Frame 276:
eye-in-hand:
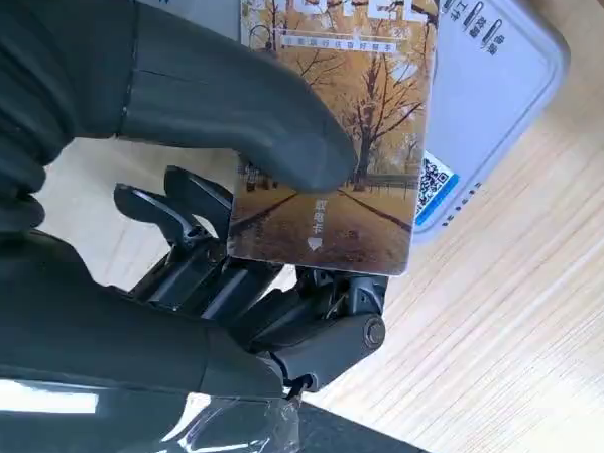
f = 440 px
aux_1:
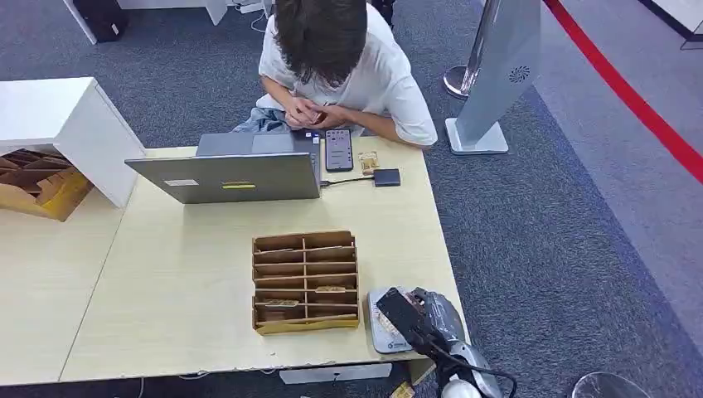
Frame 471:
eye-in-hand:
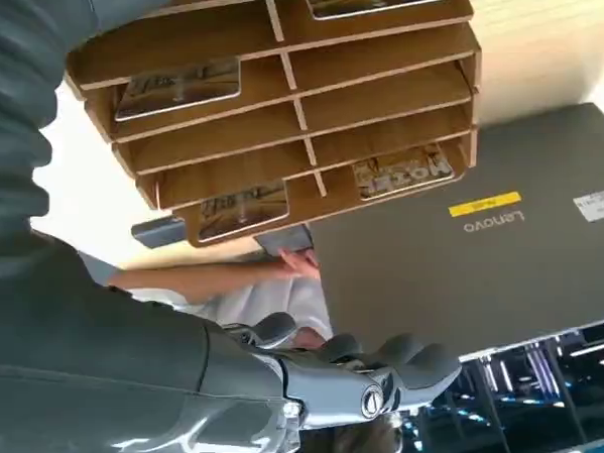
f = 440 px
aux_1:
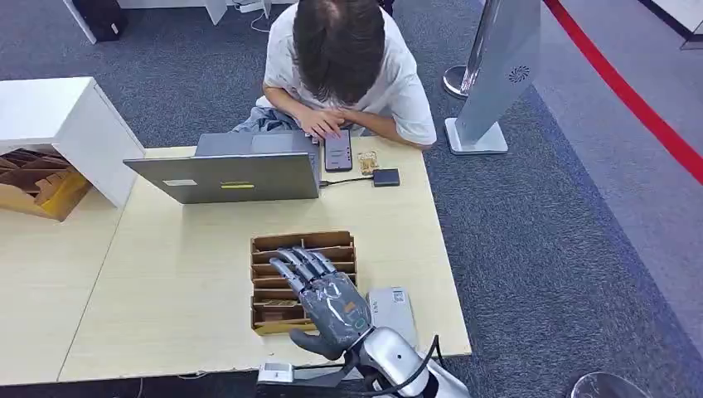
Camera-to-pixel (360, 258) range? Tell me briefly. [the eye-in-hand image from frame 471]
Seen from the camera, pixel (360, 258) lies at a depth of 41.4 cm.
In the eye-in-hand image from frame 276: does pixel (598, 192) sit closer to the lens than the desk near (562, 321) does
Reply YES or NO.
YES
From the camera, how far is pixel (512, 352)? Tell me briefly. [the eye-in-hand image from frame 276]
The distance between the lens and pixel (512, 352) is 22.4 cm.
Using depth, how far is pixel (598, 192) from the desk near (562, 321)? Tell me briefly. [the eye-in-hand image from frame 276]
The real-world distance between pixel (598, 192) and the desk near (562, 321) is approximately 7.3 cm.
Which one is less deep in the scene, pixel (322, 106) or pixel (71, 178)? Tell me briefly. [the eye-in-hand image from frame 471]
Measured from the camera, the closer of pixel (322, 106) and pixel (71, 178) is pixel (322, 106).
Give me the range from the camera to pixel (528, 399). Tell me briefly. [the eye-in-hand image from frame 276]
The range from the camera to pixel (528, 399) is 24.4 cm.
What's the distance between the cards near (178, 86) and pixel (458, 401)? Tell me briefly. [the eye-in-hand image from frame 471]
The cards near (178, 86) and pixel (458, 401) sit about 568.7 cm from each other.
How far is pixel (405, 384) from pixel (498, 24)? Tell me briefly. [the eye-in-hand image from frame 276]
The segment joining pixel (405, 384) and pixel (498, 24) has a length of 18.0 cm.
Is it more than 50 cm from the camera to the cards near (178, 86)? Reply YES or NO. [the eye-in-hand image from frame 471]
NO
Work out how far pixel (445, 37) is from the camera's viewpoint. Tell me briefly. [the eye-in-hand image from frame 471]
The camera sees pixel (445, 37) at a depth of 22.6 cm.
